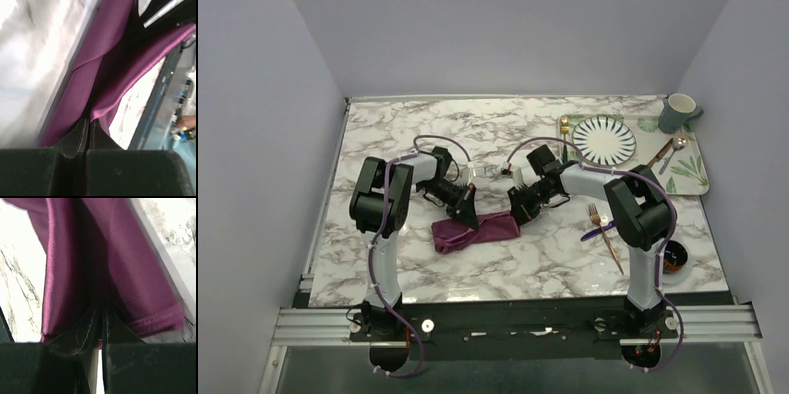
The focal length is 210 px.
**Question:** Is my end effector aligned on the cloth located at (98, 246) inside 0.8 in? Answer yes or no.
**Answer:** No.

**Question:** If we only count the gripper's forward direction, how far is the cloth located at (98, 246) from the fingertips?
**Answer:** 1.0 in.

